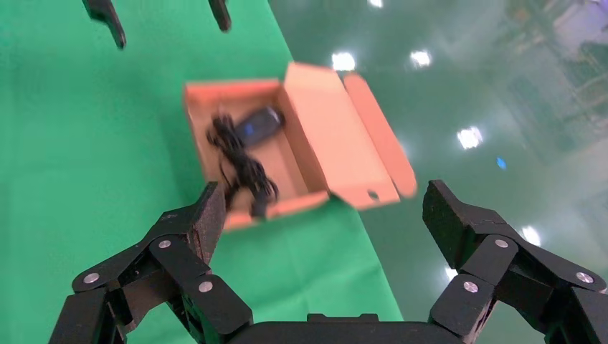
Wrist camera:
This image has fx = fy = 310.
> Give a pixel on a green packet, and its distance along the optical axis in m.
Not in the image.
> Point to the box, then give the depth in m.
(315,136), 0.557 m
